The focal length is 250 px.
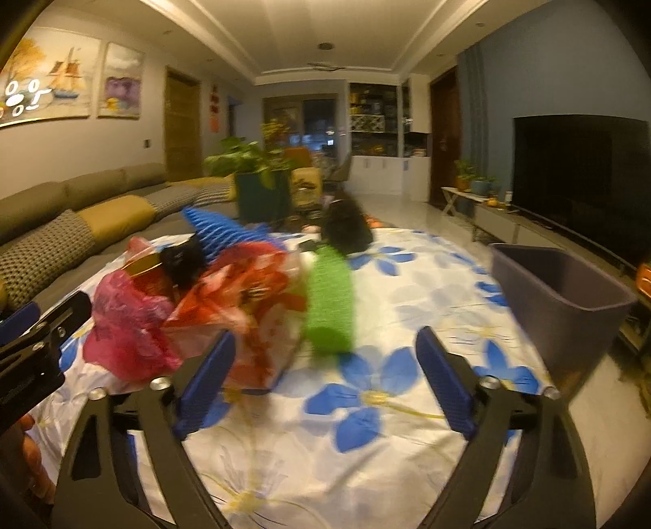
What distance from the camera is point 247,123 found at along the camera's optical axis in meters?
4.411

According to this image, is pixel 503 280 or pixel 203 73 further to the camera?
pixel 203 73

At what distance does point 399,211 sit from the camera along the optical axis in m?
3.370

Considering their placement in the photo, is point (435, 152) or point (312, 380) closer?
point (312, 380)

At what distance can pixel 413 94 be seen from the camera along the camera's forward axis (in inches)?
137.64

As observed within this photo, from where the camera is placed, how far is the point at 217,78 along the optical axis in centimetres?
303.8

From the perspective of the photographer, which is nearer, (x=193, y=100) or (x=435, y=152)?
(x=193, y=100)

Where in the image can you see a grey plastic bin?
[566, 301]

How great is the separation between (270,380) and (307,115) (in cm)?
528.7

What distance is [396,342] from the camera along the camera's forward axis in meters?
0.205

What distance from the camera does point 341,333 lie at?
8.10 inches

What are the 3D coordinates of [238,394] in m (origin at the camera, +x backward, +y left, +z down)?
(-0.176, 0.070, 0.102)

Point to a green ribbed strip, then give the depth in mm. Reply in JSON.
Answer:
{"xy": [330, 301], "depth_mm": 232}

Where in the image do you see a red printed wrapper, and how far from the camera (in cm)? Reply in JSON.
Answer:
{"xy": [252, 293], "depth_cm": 19.8}

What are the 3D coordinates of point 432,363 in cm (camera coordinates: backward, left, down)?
(-8.9, -4.3, 3.8)

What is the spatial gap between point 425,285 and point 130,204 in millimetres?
1896

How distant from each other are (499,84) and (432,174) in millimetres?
2363

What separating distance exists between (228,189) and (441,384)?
2296mm

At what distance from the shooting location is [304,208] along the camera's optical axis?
3.674 ft

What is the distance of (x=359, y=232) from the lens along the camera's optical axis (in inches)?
15.08

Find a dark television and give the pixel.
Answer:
(582, 179)
